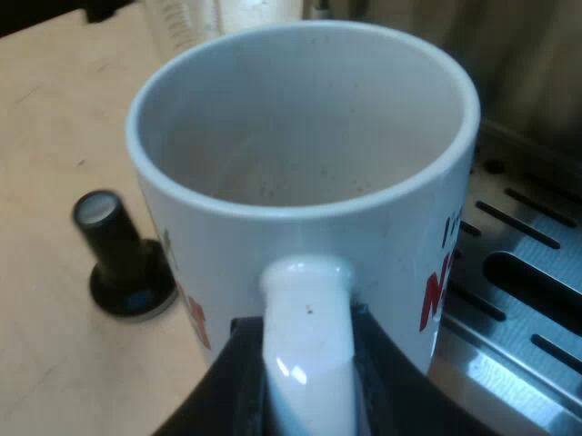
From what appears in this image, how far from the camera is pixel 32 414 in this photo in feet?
0.916

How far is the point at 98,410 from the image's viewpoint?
0.278 meters

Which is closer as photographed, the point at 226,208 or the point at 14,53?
the point at 226,208

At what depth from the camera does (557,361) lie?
0.221 metres

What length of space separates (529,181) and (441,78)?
0.158 m

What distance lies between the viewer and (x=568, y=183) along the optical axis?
276mm

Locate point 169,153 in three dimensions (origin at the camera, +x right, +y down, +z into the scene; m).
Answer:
(-0.035, -0.020, 0.149)

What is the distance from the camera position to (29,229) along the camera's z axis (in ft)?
1.164

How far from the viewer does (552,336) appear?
0.747ft

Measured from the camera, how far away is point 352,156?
0.181m

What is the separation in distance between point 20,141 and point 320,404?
391 mm

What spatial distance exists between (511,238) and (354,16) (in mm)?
147

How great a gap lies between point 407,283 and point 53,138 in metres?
0.353

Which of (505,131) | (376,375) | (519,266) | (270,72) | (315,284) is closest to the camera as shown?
(376,375)

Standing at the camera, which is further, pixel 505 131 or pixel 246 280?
pixel 505 131

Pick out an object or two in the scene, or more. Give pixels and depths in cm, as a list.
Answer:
- mug (299,136): 18.1 cm
- tray (519,272): 25.0 cm
- tamper (118,253): 28.3 cm

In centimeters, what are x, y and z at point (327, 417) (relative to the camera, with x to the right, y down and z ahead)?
(0.5, 3.0, 8.8)

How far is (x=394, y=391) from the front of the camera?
0.254 feet
